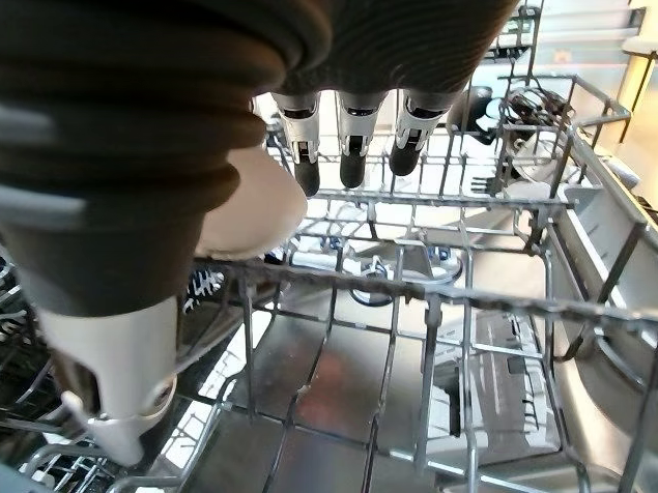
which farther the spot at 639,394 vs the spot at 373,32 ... The spot at 639,394.
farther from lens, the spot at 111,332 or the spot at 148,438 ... The spot at 148,438.
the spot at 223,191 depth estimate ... 63 mm.
